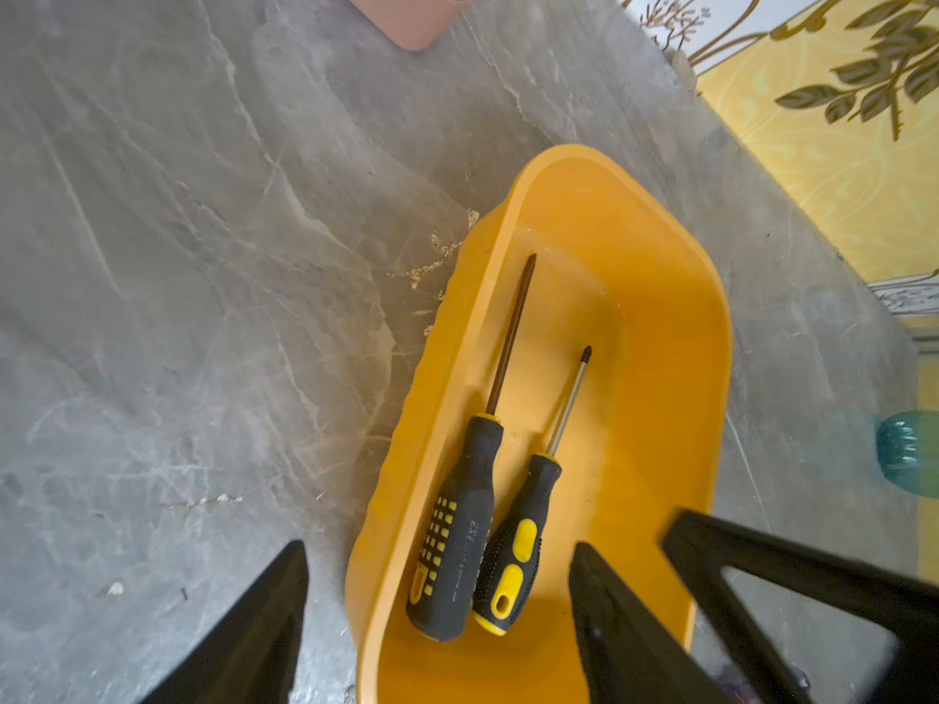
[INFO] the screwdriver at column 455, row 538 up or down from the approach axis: down
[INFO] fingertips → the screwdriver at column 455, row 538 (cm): 9.3
